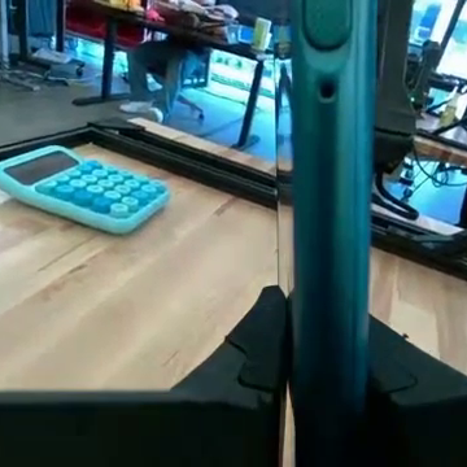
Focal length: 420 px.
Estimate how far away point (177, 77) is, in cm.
353.2
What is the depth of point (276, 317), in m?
0.086
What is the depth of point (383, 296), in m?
0.437
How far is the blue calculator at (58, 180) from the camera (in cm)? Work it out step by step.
Actual size: about 16.7 cm
Endpoints: (2, 161), (154, 213)
Size in pixels = sqrt((154 - 2)^2 + (213 - 161)^2) = 161 px
Depth = focal length * actual size / size in pixels = 420 * 16.7 / 161 = 43.6 cm
